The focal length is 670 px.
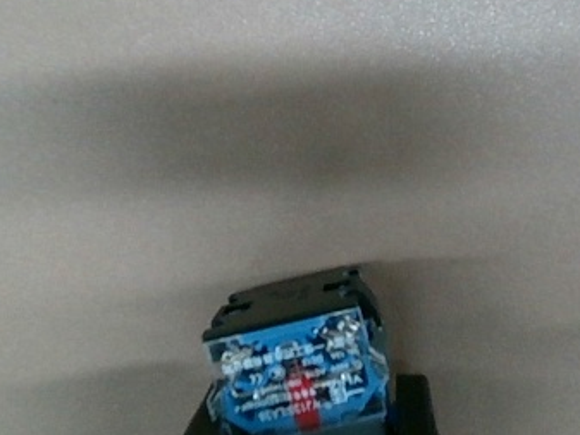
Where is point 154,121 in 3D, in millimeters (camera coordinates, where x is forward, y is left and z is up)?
(159, 32, 23)

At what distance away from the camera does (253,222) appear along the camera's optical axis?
6.35 inches

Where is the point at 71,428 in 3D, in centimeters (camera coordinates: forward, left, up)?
(18.1, 5.5, -5.4)

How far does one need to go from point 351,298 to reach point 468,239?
0.112 feet

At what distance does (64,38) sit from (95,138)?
24 millimetres

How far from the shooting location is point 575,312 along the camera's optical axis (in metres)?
0.155

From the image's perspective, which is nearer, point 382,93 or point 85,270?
point 382,93

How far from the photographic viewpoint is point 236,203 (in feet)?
0.528

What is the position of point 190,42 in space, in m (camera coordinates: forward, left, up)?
(0.154, 0.023, 0.040)

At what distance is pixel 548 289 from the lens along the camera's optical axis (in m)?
0.155

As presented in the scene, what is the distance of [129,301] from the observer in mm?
170

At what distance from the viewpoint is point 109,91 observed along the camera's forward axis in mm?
159

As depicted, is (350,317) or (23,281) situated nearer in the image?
(350,317)

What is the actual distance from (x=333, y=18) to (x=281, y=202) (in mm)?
44

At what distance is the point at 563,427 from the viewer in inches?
6.37

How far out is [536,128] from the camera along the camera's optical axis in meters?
0.147

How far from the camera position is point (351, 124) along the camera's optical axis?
15.3 centimetres

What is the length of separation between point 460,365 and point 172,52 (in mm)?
101

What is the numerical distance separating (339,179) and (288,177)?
0.012m

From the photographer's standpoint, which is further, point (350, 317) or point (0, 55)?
point (0, 55)

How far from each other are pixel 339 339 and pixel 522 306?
49 millimetres
